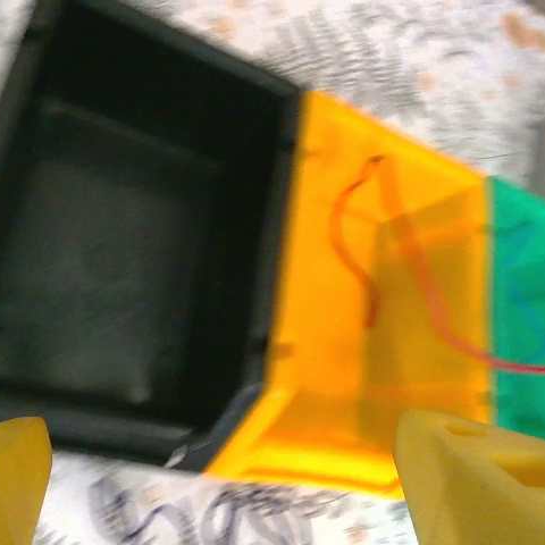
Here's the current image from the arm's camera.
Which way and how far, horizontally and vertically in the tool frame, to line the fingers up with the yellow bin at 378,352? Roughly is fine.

Right: 101 mm / down: 91 mm.

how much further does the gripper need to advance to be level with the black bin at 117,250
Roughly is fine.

Approx. 144 mm.

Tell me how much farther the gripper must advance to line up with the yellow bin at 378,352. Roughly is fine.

Approx. 154 mm.

